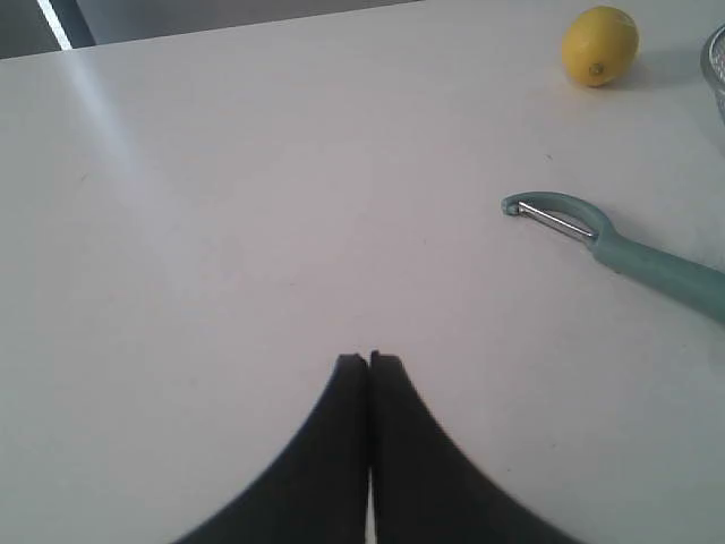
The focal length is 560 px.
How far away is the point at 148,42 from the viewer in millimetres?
711

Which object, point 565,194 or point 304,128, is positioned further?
point 304,128

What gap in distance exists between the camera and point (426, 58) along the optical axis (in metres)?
0.562

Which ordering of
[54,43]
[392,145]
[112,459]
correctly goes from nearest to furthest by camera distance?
[112,459]
[392,145]
[54,43]

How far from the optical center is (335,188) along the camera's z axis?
0.406 m

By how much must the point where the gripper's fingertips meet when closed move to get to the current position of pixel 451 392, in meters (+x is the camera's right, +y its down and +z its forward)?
(0.041, 0.037, 0.144)

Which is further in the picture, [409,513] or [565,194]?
[565,194]

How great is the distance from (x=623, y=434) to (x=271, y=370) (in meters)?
0.166

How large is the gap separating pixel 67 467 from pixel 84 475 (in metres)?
0.011

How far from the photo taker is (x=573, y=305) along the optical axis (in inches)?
11.64

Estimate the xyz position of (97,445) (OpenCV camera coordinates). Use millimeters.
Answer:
(-124, 94, 266)

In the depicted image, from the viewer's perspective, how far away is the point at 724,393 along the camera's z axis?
248 mm

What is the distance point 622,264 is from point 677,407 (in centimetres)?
8.3

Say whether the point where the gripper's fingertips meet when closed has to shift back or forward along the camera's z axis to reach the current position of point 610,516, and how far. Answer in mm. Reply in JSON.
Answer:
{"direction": "forward", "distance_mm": 95}

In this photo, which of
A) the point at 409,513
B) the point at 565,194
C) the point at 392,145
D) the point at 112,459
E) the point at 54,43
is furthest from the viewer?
the point at 54,43

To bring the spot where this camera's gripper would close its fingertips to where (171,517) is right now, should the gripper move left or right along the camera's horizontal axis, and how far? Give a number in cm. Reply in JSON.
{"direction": "left", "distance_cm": 8.1}

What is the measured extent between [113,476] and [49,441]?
44 mm

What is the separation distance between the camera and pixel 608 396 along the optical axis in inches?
10.00

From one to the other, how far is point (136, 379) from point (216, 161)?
21.4 centimetres

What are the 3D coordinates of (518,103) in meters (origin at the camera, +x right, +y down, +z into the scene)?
(0.130, -0.118, 0.461)

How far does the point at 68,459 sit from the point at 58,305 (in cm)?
11.6

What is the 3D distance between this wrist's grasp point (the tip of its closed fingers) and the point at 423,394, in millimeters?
152

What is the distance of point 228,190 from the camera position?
0.421m

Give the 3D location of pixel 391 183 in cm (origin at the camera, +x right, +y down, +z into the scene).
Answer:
(2.2, -4.6, 40.1)

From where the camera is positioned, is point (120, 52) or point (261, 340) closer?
point (261, 340)

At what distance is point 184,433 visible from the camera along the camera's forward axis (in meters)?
0.266

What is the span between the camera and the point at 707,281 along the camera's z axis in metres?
0.269
